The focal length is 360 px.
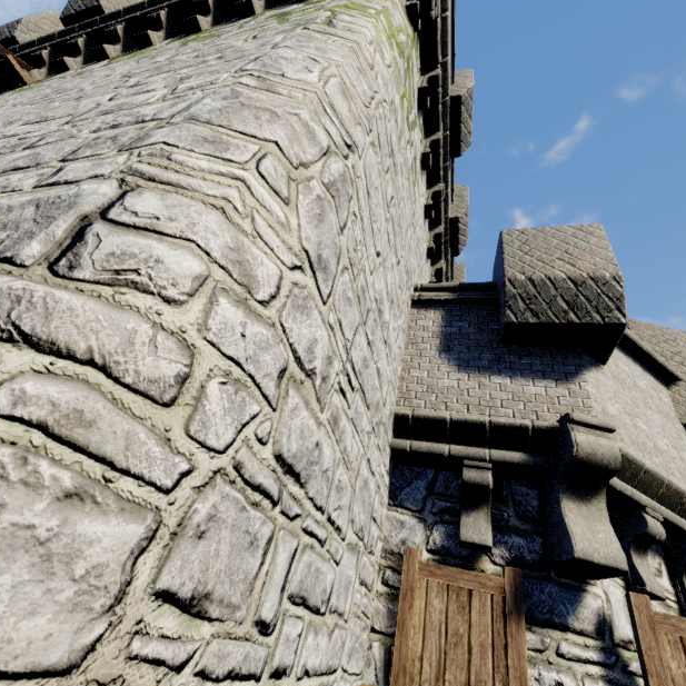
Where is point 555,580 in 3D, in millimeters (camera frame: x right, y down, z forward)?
(2118, 2375, 3519)

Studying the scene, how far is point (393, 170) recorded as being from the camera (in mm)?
4049

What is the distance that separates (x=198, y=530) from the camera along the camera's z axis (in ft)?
3.75

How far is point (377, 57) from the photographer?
358cm

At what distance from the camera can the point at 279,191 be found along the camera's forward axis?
1.83 metres

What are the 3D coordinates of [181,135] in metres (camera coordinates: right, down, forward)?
(-0.80, -1.04, 1.79)

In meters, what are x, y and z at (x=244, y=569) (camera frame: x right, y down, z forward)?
(-0.39, 0.90, 1.40)

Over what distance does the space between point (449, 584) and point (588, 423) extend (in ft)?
7.32

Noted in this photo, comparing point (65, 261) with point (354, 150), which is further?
point (354, 150)

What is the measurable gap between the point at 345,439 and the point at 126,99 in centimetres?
319

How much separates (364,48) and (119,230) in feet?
10.6

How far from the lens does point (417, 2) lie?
5.01m

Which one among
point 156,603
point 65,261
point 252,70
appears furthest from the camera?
point 252,70

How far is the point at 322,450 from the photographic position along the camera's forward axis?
219cm

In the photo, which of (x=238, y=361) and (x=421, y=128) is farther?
(x=421, y=128)

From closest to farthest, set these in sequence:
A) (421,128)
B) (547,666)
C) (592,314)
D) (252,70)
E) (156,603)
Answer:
(156,603)
(252,70)
(547,666)
(592,314)
(421,128)

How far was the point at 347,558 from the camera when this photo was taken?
2.75 meters

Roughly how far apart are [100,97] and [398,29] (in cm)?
357

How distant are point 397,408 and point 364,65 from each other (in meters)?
3.65

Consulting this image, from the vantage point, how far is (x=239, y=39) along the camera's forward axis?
3848mm

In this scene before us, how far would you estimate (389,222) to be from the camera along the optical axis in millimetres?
3954

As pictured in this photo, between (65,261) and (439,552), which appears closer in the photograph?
(65,261)

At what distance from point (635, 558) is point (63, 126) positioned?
6698 millimetres
